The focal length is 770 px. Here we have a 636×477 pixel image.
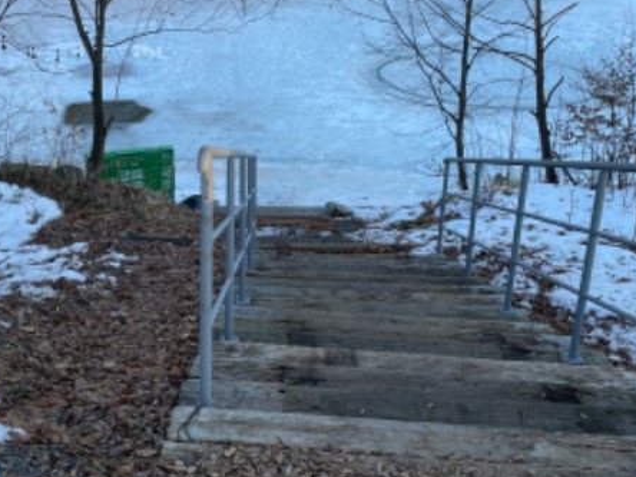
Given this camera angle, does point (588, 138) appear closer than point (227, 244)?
No

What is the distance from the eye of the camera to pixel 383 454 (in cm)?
246

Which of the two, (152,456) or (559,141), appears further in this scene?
(559,141)

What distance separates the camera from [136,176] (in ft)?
33.0

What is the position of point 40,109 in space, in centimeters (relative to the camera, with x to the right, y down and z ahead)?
(-579, -268, 1550)

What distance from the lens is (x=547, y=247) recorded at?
21.7ft

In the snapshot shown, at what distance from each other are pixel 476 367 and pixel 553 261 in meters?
3.08

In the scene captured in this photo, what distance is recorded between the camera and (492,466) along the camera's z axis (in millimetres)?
2440

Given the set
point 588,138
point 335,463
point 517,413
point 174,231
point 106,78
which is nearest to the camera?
point 335,463

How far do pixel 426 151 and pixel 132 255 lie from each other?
425 inches

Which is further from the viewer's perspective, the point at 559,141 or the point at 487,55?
the point at 487,55

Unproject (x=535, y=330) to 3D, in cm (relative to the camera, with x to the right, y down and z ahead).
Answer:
(115, 48, 435)

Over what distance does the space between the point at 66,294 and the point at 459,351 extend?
2.19 meters

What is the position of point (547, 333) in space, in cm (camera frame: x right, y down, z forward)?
(121, 49, 434)

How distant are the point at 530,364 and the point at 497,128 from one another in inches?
539

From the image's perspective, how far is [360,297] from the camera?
496 cm

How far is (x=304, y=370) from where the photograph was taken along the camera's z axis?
126 inches

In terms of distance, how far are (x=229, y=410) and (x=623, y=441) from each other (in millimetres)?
1274

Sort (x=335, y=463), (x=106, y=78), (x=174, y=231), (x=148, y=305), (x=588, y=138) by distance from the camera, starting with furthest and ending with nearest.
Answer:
(x=106, y=78) → (x=588, y=138) → (x=174, y=231) → (x=148, y=305) → (x=335, y=463)

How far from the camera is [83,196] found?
25.2ft

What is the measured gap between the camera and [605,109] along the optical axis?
14.8 meters

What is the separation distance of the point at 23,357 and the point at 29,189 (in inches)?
177

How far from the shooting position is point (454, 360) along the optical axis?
3.39 m
